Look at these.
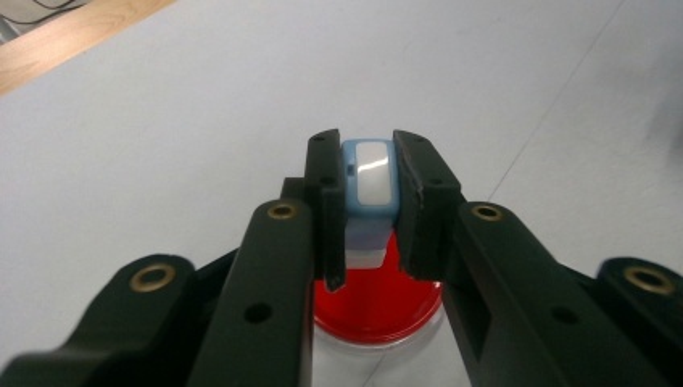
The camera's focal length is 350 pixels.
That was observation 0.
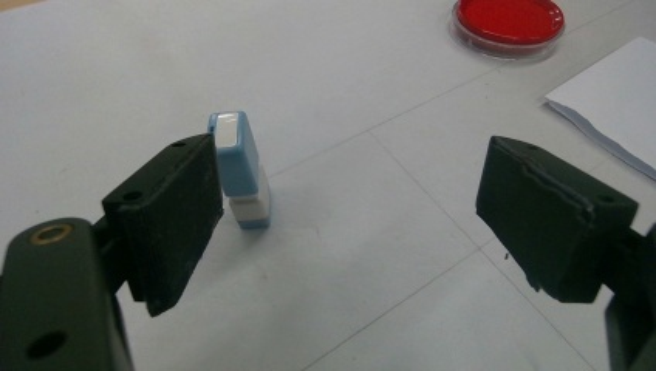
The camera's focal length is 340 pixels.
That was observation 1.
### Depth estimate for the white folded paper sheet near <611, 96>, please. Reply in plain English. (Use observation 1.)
The distance between the lens and the white folded paper sheet near <611, 96> is 8.1 in.

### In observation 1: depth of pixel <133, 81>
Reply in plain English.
The distance from the camera to pixel <133, 81> is 9.3 in.

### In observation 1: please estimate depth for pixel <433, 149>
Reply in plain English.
From where the picture was taken, pixel <433, 149> is about 7.7 in away.

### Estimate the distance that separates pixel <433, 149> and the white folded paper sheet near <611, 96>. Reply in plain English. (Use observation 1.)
Taking depth into account, pixel <433, 149> and the white folded paper sheet near <611, 96> are 4.7 in apart.

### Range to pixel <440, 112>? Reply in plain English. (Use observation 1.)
The distance from the camera to pixel <440, 112> is 8.3 in.

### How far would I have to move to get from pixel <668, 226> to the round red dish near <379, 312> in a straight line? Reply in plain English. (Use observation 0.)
Going straight from pixel <668, 226> to the round red dish near <379, 312> covers 6.5 in.

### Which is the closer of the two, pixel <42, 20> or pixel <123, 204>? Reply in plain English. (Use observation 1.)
Of pixel <42, 20> and pixel <123, 204>, nearest the camera position is pixel <123, 204>.

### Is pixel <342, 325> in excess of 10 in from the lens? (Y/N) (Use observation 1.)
N

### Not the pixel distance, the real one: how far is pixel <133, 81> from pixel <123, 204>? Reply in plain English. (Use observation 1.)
Pixel <133, 81> and pixel <123, 204> sit about 8.2 in from each other.

